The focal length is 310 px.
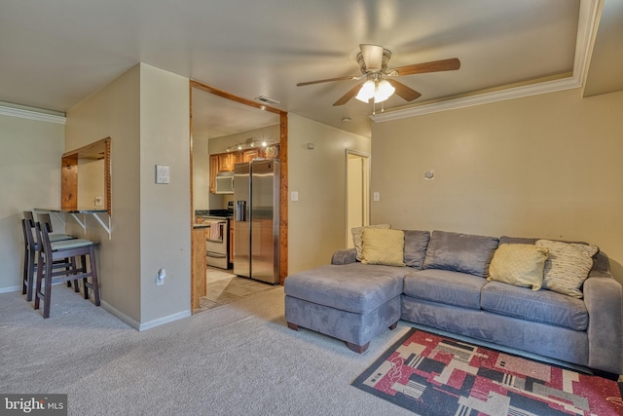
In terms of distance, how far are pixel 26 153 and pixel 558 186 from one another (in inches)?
247

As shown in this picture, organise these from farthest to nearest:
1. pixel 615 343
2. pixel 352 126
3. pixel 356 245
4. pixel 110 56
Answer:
1. pixel 352 126
2. pixel 356 245
3. pixel 110 56
4. pixel 615 343

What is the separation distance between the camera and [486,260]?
296 centimetres

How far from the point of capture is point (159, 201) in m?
2.88

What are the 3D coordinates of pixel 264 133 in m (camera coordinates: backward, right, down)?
(-5.37, -0.81, -1.27)

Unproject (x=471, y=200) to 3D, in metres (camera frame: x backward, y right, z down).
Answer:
(-3.54, 1.82, -0.09)

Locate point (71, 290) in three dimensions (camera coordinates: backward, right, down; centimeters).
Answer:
(-400, -308, 106)

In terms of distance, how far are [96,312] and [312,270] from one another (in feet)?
7.55

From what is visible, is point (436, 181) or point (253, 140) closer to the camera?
point (436, 181)

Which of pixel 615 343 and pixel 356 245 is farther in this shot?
pixel 356 245

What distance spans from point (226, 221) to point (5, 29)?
11.4 ft

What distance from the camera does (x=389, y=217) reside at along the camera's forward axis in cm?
417

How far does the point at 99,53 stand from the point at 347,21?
2.03 metres

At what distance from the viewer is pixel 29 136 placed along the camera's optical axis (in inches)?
162

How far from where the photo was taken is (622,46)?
201 cm

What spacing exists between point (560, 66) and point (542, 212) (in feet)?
4.45

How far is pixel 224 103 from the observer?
4.01 meters

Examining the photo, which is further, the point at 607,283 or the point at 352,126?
the point at 352,126

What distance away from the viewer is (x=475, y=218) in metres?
3.51

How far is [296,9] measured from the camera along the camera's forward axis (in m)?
1.97

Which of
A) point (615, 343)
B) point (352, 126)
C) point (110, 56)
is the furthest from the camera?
point (352, 126)

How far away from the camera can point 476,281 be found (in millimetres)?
2727

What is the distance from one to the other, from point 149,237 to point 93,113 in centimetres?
183
